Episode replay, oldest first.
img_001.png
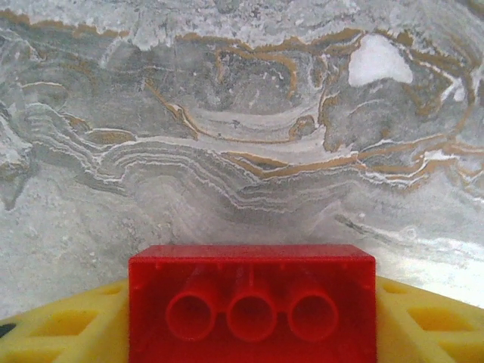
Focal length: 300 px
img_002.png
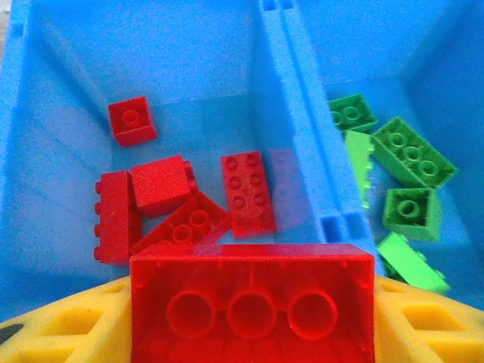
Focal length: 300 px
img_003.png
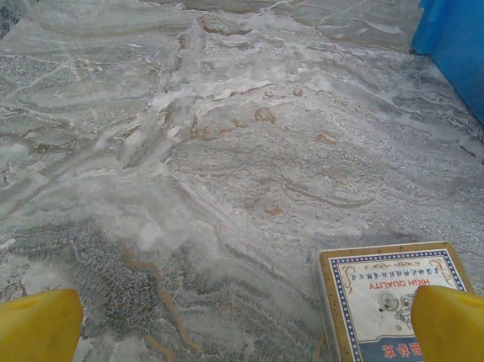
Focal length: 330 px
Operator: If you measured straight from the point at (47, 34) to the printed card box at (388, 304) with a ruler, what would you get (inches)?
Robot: 13.2 inches
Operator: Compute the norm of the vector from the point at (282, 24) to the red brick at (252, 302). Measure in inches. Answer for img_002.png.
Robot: 6.0 inches
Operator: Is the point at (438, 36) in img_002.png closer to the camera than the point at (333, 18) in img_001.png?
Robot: no
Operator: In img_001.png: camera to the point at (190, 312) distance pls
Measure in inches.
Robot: 3.0 inches
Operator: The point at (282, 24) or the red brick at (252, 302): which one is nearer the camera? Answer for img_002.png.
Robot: the red brick at (252, 302)
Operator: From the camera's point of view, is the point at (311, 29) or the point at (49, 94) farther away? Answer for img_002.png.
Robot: the point at (311, 29)
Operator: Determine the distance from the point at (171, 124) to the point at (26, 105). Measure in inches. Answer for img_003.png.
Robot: 4.3 inches
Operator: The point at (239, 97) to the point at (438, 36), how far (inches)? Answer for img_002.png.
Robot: 6.7 inches
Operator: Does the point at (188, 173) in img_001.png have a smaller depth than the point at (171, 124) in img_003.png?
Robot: yes
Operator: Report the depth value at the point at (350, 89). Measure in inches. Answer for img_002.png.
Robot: 10.9 inches
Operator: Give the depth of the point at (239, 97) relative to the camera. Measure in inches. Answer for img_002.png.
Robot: 10.8 inches
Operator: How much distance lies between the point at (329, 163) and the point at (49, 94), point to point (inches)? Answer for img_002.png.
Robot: 6.6 inches
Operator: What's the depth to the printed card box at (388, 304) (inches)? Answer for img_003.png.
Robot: 5.1 inches
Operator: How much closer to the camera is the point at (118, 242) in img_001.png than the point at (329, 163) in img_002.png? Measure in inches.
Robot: 1.3 inches
